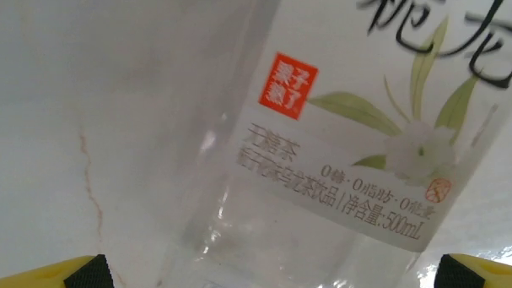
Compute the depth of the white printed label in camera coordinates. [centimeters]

7.1 cm from the camera.

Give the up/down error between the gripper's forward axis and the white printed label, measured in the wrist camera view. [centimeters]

Jog 5.6 cm up.

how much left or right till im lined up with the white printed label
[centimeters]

Approximately 2.4 cm to the right.

